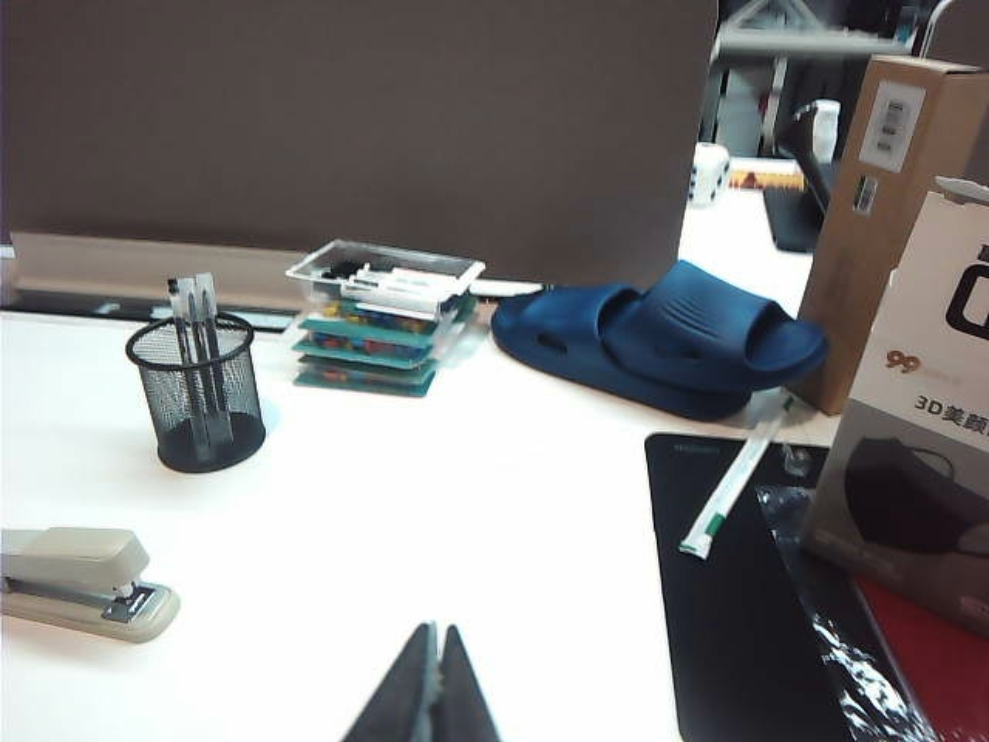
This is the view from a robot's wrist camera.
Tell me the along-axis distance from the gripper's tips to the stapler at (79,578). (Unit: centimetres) approximately 20.8 cm
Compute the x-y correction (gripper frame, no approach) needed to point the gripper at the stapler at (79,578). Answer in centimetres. 23.3 cm to the left / 22.5 cm down
